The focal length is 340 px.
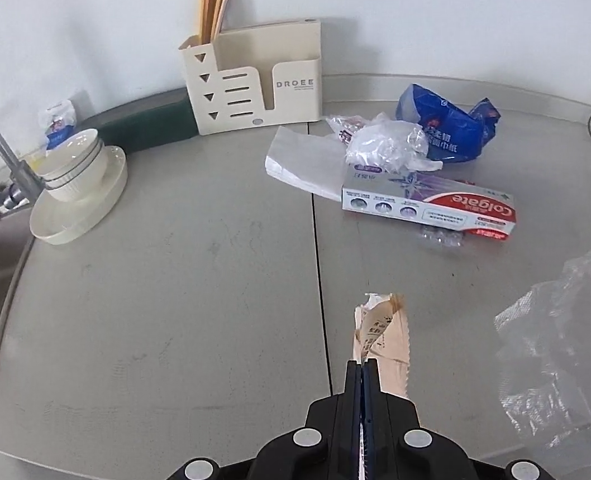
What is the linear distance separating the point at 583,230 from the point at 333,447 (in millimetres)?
501

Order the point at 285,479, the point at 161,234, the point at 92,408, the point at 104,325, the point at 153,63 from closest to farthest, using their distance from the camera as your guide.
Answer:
the point at 285,479 → the point at 92,408 → the point at 104,325 → the point at 161,234 → the point at 153,63

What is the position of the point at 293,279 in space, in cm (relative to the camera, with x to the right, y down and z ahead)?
(-0.2, 4.2, 36.2)

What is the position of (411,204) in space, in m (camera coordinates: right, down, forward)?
(0.126, -0.042, 0.361)

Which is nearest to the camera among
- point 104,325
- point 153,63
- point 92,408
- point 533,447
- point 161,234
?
point 533,447

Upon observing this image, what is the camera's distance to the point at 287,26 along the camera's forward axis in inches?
17.56

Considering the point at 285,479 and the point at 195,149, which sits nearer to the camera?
the point at 285,479

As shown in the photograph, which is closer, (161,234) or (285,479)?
(285,479)

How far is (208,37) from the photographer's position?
0.463m

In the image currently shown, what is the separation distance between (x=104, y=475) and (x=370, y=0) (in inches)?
28.16

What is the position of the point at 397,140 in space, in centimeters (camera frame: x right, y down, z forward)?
(11.0, -11.5, 36.6)

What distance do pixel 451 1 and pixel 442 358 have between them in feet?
1.802

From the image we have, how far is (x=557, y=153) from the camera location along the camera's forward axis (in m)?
0.476

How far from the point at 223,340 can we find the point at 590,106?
857 millimetres

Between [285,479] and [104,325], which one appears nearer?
[285,479]

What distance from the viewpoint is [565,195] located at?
411mm

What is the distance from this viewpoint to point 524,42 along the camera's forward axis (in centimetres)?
45.8

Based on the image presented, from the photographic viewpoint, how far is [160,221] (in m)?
0.443

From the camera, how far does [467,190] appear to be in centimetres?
35.9

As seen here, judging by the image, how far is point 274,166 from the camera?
436 millimetres

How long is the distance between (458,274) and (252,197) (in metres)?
0.272

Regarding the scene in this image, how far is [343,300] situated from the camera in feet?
1.117

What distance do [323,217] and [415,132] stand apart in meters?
0.149
